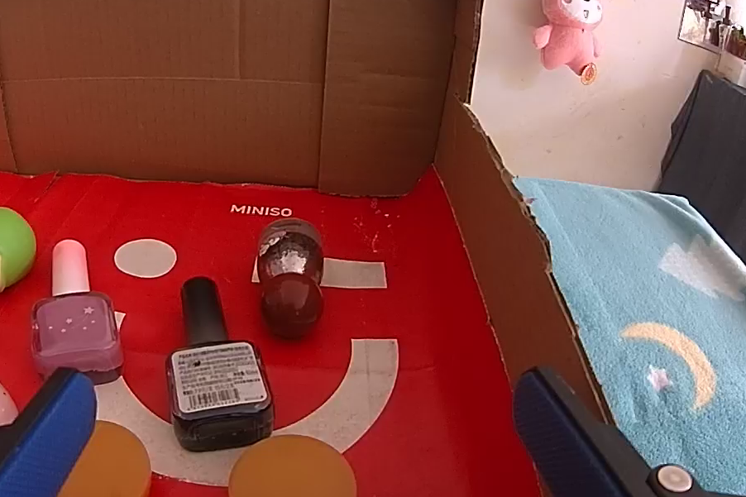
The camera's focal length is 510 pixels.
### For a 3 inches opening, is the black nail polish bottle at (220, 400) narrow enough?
yes

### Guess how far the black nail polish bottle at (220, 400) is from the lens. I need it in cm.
15.4 centimeters

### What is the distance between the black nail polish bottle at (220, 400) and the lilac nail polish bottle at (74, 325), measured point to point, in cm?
6.6 centimeters

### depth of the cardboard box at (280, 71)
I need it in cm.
27.1 centimeters

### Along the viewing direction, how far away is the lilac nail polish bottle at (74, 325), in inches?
6.9 inches

